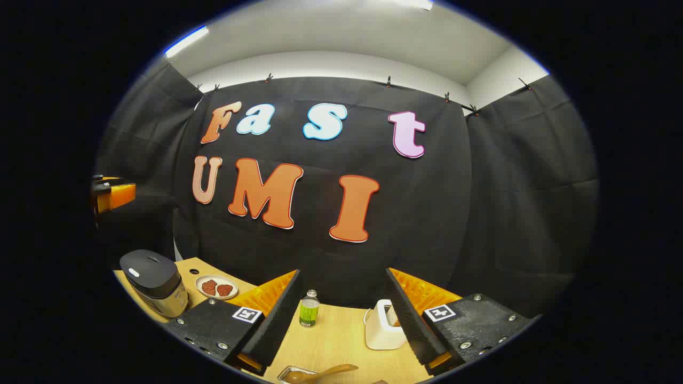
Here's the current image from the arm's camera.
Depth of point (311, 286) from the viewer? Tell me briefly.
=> Depth: 25.2 inches.
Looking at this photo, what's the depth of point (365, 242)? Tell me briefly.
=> It's 25.5 inches away.
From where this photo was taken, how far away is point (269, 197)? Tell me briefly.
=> Looks like 26.7 inches.
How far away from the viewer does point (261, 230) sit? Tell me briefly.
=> About 26.6 inches from the camera.
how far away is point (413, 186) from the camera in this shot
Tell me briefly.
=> I'd estimate 26.0 inches.
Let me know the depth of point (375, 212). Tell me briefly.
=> I'd say 25.9 inches.
